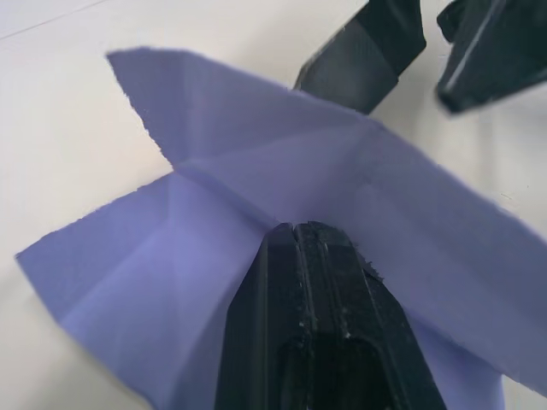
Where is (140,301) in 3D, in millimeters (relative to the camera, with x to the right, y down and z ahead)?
(-35, 26, 88)

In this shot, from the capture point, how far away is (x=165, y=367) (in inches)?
3.18

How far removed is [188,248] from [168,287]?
1.3 centimetres

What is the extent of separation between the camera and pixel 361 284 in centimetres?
6.4

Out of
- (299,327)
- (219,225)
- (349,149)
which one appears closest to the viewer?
(299,327)

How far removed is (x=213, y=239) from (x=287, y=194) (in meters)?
0.030

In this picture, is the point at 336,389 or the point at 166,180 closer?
the point at 336,389

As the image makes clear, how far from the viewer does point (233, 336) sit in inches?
2.51

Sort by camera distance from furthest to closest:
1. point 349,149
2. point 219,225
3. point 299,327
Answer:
1. point 219,225
2. point 349,149
3. point 299,327

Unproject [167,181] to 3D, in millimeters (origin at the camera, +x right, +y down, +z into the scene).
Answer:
(-34, -7, 107)

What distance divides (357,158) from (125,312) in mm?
69

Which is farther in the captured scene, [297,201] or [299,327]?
[297,201]

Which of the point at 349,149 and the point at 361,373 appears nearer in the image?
the point at 361,373

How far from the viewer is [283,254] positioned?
0.226 ft

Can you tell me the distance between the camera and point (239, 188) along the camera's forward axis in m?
0.099

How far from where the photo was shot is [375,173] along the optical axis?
0.075 meters

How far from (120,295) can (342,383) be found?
0.062 meters

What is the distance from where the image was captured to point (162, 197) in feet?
0.344

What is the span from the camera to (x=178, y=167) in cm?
10.7

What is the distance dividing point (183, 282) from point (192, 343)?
17 millimetres

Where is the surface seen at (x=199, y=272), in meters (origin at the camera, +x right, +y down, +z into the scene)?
(-0.021, 0.020, 0.097)

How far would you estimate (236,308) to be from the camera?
0.228 feet

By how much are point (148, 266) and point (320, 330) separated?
0.193 ft
